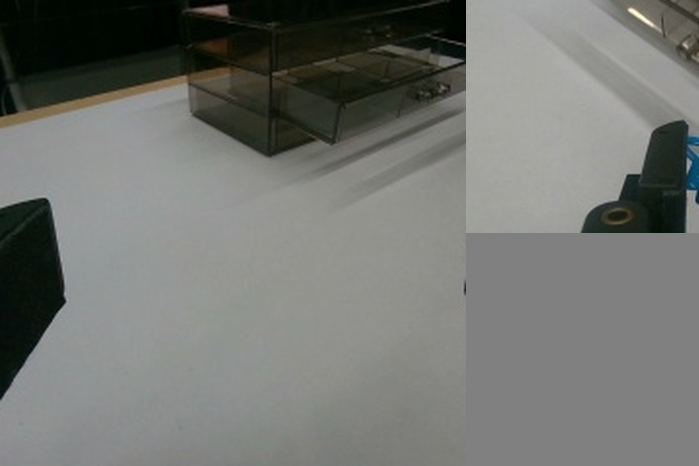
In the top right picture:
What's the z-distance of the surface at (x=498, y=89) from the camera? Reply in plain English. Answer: The range from the camera to the surface at (x=498, y=89) is 0.253 meters.
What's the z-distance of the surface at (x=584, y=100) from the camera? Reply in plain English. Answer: The range from the camera to the surface at (x=584, y=100) is 0.237 meters.
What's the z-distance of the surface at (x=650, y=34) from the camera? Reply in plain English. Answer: The range from the camera to the surface at (x=650, y=34) is 0.255 meters.
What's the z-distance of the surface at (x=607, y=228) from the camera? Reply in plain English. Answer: The range from the camera to the surface at (x=607, y=228) is 0.063 meters.
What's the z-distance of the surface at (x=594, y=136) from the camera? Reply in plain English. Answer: The range from the camera to the surface at (x=594, y=136) is 0.222 meters.
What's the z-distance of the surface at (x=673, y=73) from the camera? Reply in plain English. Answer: The range from the camera to the surface at (x=673, y=73) is 0.235 meters.
